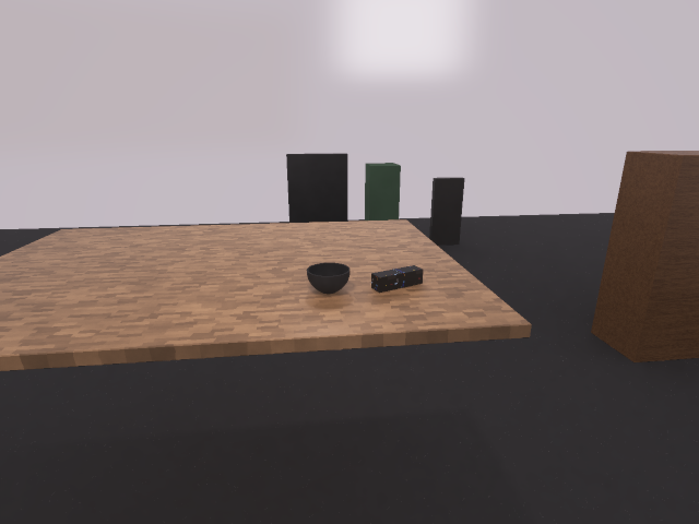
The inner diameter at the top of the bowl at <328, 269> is 9 centimeters.
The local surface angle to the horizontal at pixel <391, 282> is 89°.
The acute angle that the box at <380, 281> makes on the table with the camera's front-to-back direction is 61°.
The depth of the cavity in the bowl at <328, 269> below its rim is 5 centimeters.
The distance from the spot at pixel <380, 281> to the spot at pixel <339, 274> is 10 centimeters.
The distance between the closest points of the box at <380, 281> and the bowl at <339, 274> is 5 centimeters.
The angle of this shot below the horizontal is 18°.
